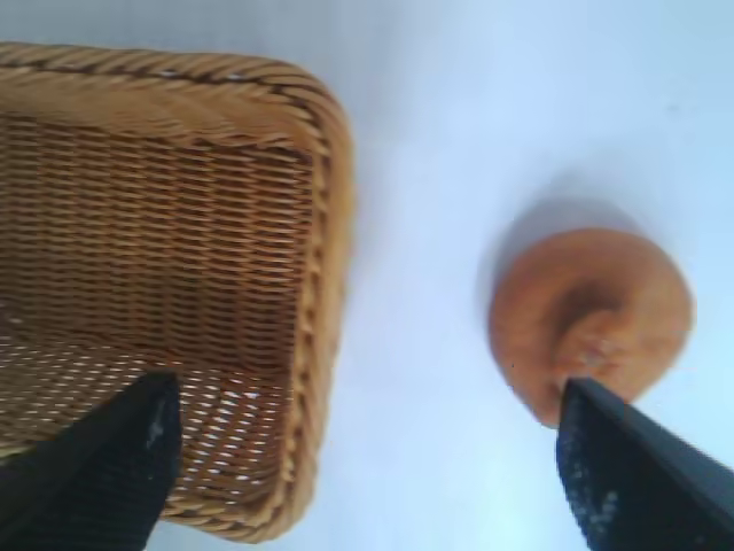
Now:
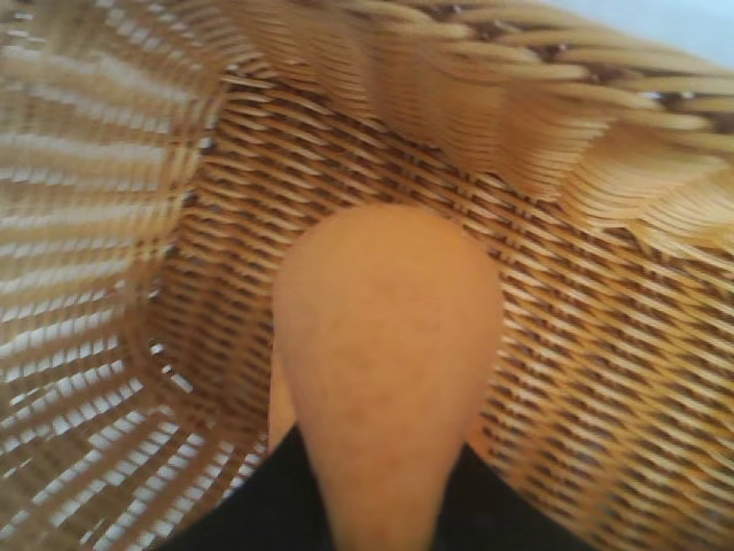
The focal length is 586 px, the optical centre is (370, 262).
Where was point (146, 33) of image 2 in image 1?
out of view
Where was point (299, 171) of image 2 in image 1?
[35, 165]
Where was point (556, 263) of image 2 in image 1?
[182, 174]
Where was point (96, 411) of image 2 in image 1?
out of view
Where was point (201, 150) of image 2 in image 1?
out of view
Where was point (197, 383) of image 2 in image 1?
[23, 317]
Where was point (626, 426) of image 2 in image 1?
[248, 260]
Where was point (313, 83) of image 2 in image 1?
[17, 110]
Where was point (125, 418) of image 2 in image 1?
out of view
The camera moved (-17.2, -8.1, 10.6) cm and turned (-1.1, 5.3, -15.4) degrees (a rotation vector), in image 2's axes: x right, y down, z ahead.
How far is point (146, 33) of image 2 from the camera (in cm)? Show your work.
Same point in image 1: out of view, so can't triangulate
Depth by eye ≈ 17.1 cm
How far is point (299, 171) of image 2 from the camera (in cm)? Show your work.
Same point in image 1: (35, 165)
Lens distortion: small
Without the rotation = (35, 165) rotated by (1.1, -5.3, 15.4) degrees = (0, 49)
Shift in x = 0 − 299 = -299 px
Pixels from centre = 0 − 370 = -370 px
Depth = (focal length × move right − pixels from centre × move ahead) ÷ shift = (586 × (-17.2) − (-370) × 10.6) ÷ (-299) = (-10079.2 − (-3922)) ÷ (-299) = -6157.2 ÷ (-299) = 20.6 cm
